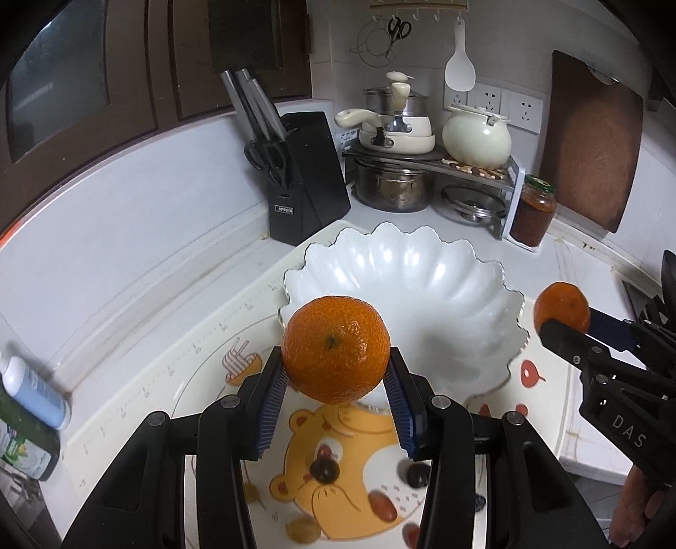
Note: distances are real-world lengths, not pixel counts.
- the spot at (184, 390) to the spot at (385, 72) straight line: 76 cm
- viewer distance to the spot at (385, 72): 47 cm
- 3D dist the spot at (133, 275) to the spot at (383, 440): 41 cm
- the spot at (289, 235) distance from viewpoint: 47 cm
- closer to camera (the spot at (153, 236) vs the spot at (184, 390)): the spot at (184, 390)
- camera depth of the spot at (133, 275): 32 cm
